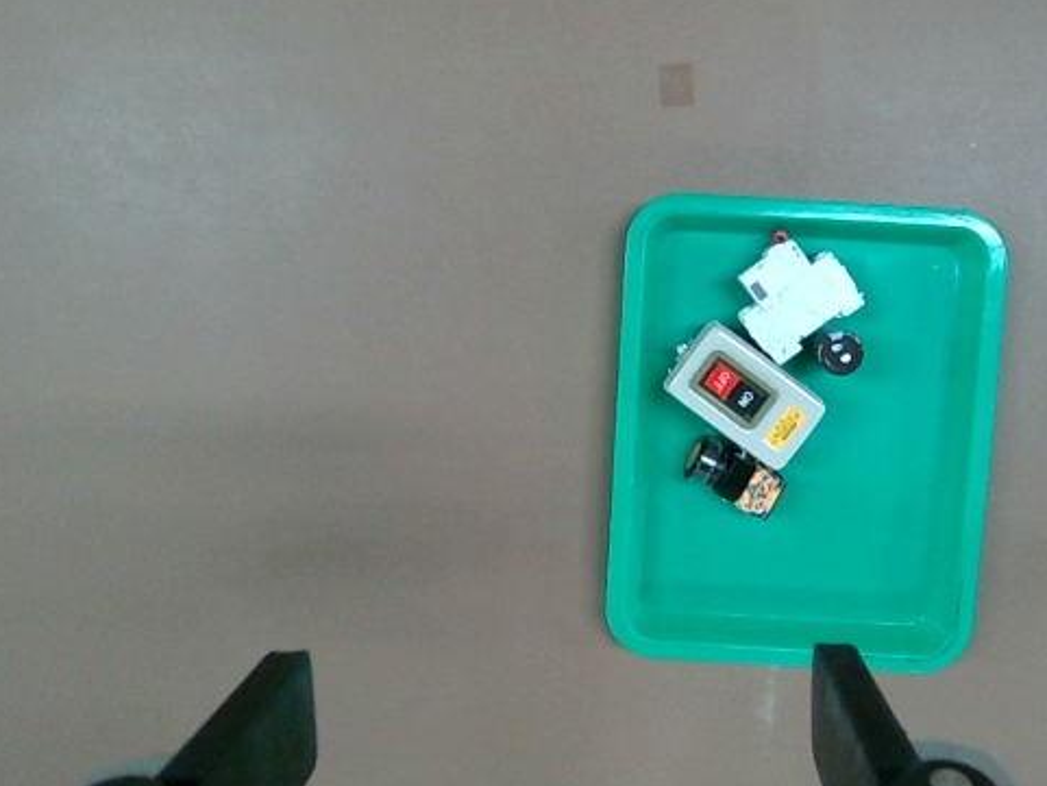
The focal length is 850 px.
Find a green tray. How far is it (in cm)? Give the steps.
Position in the image: (863, 558)
Edge pixels: (791, 665), (819, 202)
Apparent size = √((819 - 791)² + (665 - 202)²) = 464 px
Physical size ≈ 33.3 cm
Distance from the camera = focal length · physical size / apparent size = 850 · 33.3 / 464 = 61.0 cm
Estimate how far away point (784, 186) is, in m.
0.603
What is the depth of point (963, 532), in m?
0.601
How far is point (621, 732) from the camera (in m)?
0.644
